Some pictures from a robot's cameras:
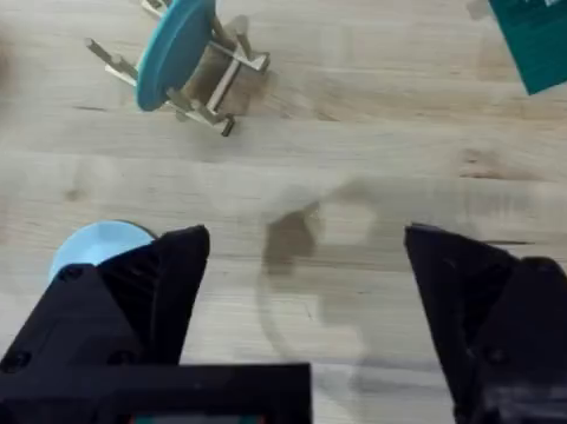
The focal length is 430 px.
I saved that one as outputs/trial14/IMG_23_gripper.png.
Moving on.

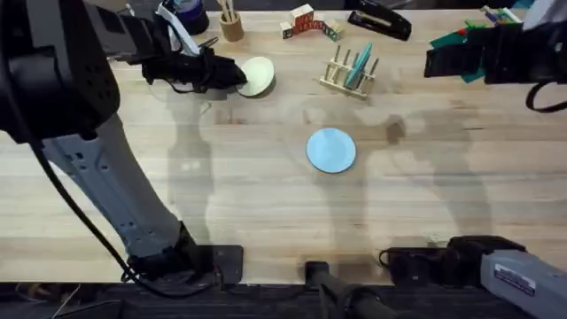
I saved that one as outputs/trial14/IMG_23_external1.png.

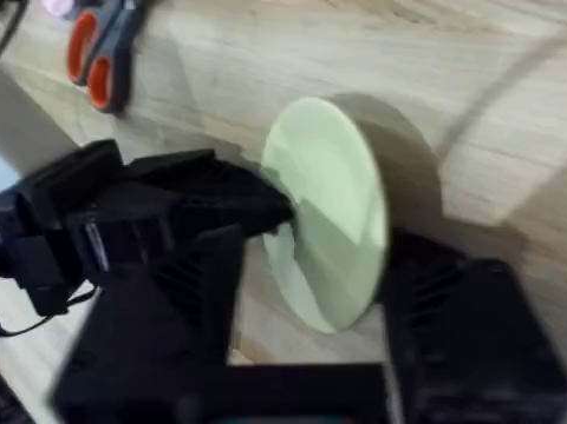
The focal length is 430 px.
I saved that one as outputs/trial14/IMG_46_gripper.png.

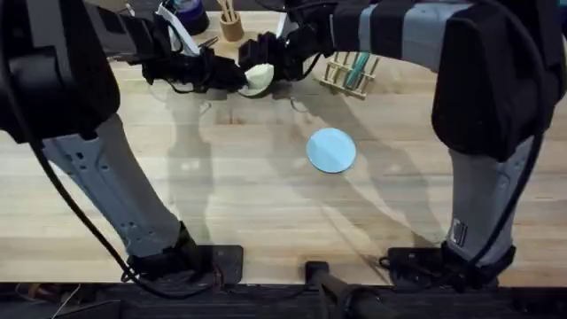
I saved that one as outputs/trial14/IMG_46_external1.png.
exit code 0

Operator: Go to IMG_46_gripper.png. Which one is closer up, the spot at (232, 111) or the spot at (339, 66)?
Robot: The spot at (339, 66)
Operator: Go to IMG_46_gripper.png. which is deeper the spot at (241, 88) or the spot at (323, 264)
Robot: The spot at (241, 88)
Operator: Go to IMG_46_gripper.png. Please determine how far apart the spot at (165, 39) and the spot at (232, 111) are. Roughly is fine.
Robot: Approximately 8 centimeters
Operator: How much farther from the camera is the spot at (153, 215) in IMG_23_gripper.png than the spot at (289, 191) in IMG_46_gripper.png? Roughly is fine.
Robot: 18 centimeters
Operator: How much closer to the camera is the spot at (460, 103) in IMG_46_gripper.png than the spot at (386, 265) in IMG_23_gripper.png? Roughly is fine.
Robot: 21 centimeters
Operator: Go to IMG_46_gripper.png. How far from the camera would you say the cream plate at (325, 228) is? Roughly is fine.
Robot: Approximately 21 centimeters
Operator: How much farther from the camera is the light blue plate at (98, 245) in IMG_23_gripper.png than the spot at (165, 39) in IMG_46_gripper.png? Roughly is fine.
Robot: 11 centimeters
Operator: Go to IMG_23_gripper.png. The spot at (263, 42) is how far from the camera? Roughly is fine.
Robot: Approximately 41 centimeters
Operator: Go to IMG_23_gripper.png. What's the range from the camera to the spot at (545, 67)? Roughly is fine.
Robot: Approximately 38 centimeters
